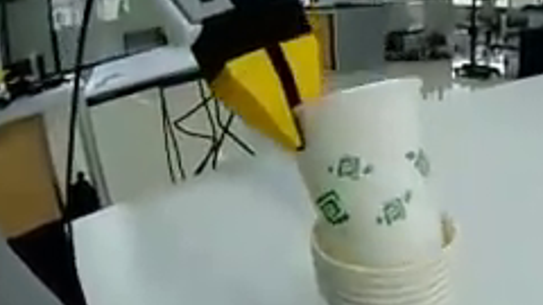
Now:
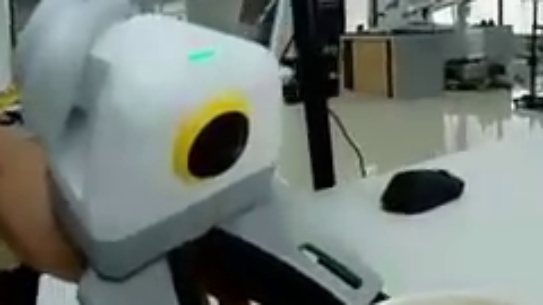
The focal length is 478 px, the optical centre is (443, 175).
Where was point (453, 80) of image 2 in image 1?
[394, 51]
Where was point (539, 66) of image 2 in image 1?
[479, 36]
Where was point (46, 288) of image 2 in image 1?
[75, 230]
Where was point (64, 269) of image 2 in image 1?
moved
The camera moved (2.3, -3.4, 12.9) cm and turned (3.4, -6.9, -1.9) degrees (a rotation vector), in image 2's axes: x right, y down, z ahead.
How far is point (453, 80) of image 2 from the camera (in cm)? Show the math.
Match in image 1: (394, 51)
Lens distortion: small
With the camera's turn undone = (394, 51) rotated by (-3.4, 6.9, 1.9) degrees = (456, 81)
Parallax in x = 456 - 453 = 3 px, too small to triangulate
Depth by eye ≈ 523.5 cm
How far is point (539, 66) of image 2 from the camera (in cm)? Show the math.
Match in image 1: (479, 36)
Lens distortion: small
With the camera's turn undone = (479, 36) rotated by (-3.4, 6.9, 1.9) degrees = (541, 66)
Parallax in x = 541 - 539 = 2 px, too small to triangulate
Depth by eye ≈ 513.5 cm
